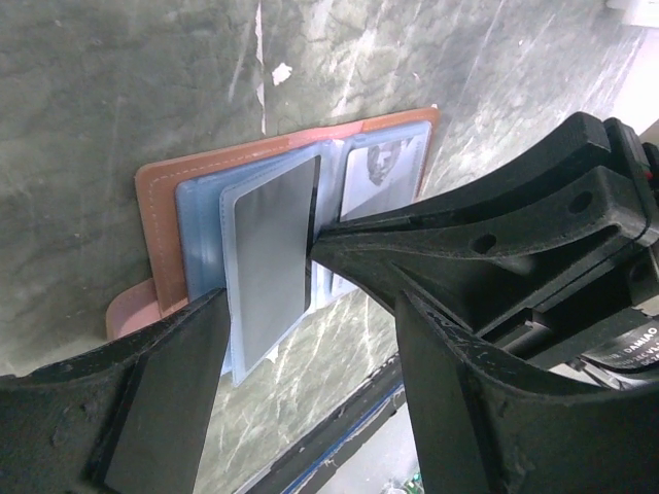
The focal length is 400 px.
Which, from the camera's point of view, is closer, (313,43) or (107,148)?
(107,148)

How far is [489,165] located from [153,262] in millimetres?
273

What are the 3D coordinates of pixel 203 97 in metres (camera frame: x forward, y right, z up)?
(0.126, -0.039, 0.048)

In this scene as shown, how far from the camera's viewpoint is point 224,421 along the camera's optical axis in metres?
0.219

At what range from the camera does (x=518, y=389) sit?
0.061 m

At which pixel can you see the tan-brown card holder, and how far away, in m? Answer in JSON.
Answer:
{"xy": [165, 185], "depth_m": 0.130}

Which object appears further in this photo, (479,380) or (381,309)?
(381,309)

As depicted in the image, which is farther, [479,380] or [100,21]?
[100,21]

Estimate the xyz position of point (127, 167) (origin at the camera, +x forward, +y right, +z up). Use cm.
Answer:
(11.9, -6.0, 2.4)

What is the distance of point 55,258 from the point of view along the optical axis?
0.116 meters

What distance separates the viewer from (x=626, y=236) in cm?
11.5

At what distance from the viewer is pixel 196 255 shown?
0.485 feet

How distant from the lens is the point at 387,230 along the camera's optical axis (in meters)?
0.177

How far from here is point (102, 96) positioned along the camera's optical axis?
10.5 centimetres

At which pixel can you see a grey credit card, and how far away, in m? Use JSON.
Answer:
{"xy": [273, 247], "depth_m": 0.167}

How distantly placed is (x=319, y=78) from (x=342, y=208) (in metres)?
0.061

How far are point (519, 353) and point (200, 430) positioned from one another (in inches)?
4.82

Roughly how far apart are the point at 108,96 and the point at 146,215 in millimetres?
38

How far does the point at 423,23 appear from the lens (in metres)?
0.185
